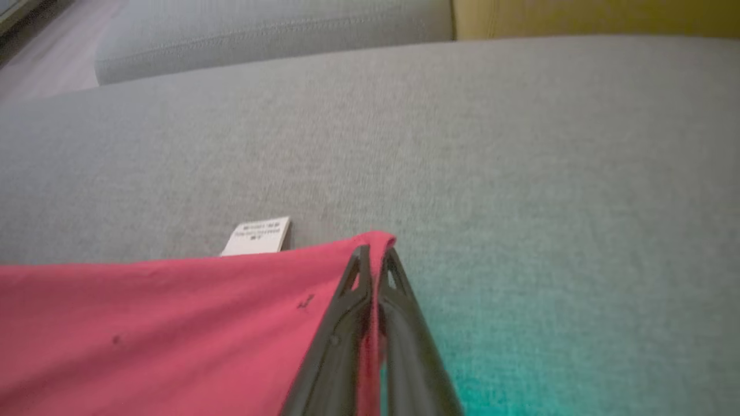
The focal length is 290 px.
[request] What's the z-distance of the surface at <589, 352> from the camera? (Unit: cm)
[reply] 9.7 cm from the camera.
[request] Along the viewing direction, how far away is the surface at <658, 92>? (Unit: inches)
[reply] Somewhere near 6.1 in.
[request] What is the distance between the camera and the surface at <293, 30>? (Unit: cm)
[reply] It's 34.6 cm away.
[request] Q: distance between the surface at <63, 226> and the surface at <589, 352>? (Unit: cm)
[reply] My estimate is 27.5 cm.
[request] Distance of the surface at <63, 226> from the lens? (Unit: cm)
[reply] Maybe 16.4 cm.
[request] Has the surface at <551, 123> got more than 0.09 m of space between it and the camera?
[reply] yep
